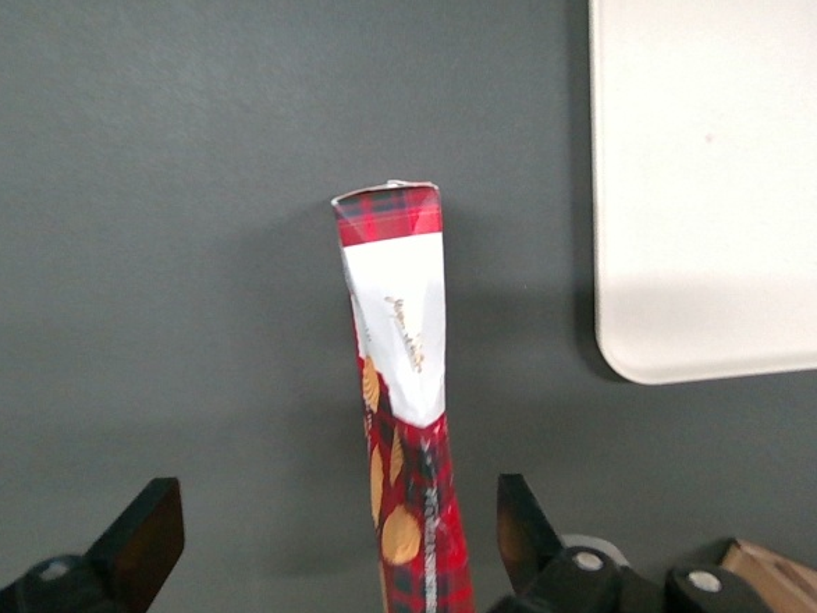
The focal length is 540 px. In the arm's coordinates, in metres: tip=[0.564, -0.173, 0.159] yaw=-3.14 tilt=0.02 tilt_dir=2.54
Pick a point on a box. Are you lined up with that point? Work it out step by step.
Box: pixel (401, 385)
Going straight down, the gripper lands at: (349, 351)
Error right in the picture ≈ 0.023 m
Error up in the picture ≈ 0.014 m (as if seen from straight overhead; perspective puts the point's pixel below the landing spot)
Picture right, in the arm's axes = (cos(yaw), sin(yaw)) = (cos(-3.14), sin(-3.14)) = (-1.000, -0.002)
Picture up, in the arm's axes = (-sin(yaw), cos(yaw)) = (0.002, -1.000)
Move = error right × picture right + error up × picture up = 0.023 × (-1.000, -0.002) + 0.014 × (0.002, -1.000) = (-0.023, -0.014) m
Goal = tip + move = (0.564, -0.173) + (-0.023, -0.014) = (0.541, -0.187) m
Distance to move = √((-0.023)² + (-0.014)²) = 0.027 m
Lined up (within 0.02 m)? 0.027 ≥ 0.02, so no
